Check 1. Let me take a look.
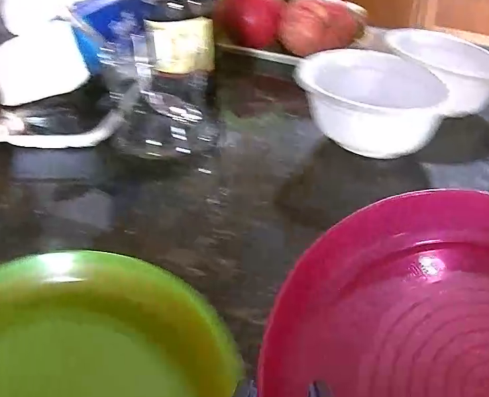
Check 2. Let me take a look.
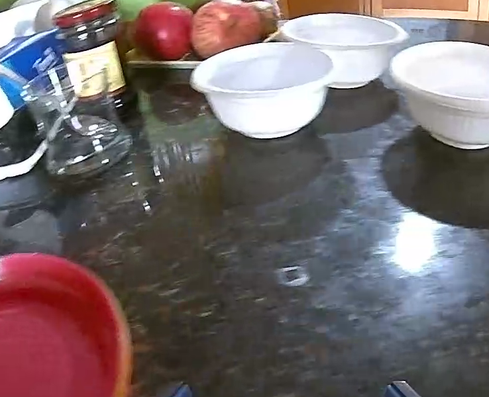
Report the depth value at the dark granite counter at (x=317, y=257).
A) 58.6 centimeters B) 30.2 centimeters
B
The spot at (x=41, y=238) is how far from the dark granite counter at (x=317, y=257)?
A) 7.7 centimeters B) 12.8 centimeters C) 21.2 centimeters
C
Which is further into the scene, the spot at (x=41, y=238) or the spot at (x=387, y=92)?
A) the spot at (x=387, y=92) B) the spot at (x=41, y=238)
A
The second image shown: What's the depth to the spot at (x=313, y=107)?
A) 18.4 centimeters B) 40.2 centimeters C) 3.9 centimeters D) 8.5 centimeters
B
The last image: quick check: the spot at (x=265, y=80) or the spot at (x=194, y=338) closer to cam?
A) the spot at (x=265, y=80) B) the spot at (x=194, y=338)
B
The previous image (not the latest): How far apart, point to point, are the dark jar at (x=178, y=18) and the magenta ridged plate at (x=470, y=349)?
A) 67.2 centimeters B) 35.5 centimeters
B
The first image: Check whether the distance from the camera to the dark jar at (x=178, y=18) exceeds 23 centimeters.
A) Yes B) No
A
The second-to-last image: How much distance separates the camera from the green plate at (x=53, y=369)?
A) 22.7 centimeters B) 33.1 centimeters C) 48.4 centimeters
A
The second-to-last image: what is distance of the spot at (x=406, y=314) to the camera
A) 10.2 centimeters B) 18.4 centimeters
B
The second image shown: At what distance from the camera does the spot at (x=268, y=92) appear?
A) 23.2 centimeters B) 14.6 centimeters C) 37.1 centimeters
C
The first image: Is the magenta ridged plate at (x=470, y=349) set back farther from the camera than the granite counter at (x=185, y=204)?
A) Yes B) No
B
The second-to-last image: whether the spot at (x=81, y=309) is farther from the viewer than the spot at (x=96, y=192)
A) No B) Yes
A
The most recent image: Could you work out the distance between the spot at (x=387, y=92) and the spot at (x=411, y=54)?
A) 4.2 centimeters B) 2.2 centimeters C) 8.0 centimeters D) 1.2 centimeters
C
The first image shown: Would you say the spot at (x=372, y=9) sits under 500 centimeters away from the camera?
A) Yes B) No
A
